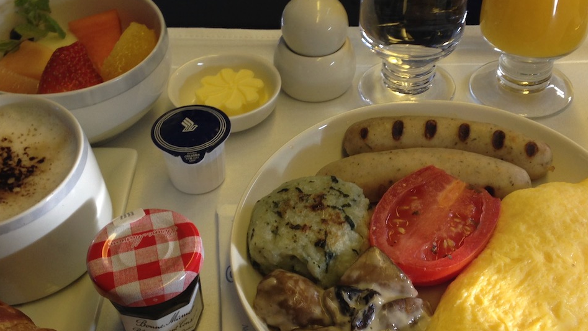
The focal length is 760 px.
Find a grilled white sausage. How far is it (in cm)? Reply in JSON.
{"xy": [416, 159], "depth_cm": 35.8}
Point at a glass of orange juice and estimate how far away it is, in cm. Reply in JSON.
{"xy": [539, 0], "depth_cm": 39.1}
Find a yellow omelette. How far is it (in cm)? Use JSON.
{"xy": [529, 305], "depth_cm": 30.9}
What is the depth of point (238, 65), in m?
0.435
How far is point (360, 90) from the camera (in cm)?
44.2
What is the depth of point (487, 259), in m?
0.327
